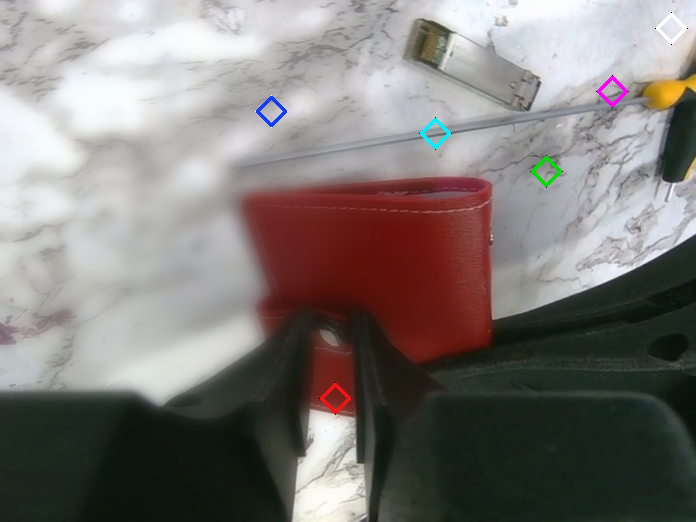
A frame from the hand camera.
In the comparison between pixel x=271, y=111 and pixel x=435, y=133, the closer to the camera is pixel x=271, y=111.
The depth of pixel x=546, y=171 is 8 inches.
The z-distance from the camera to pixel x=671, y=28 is 8 inches.
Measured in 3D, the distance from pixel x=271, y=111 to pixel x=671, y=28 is 8 inches.
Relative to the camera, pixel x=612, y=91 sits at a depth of 8 inches.
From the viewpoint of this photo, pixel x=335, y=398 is 7 inches away.
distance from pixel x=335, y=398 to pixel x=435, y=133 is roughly 4 inches
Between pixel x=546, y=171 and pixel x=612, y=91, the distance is 2 inches.
